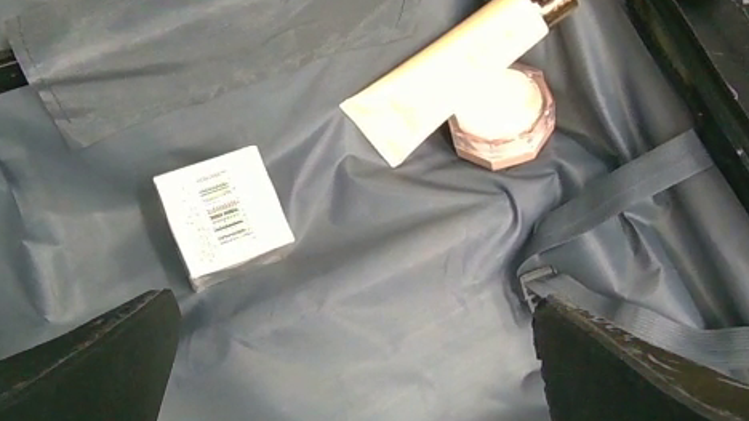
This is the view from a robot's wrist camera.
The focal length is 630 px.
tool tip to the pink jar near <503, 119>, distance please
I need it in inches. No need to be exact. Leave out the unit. 10
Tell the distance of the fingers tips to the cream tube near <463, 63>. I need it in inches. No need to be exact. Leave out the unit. 10
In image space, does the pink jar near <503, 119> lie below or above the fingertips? above
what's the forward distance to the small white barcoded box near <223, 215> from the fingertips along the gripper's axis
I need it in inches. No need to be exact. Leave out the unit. 5
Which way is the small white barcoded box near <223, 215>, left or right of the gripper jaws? left
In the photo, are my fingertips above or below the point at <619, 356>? above
